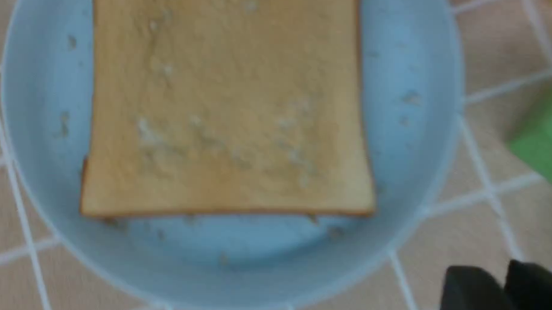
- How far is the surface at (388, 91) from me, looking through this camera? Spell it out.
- Ten inches.
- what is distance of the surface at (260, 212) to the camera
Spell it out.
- Nine inches.
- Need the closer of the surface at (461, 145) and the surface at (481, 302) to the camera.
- The surface at (481, 302).
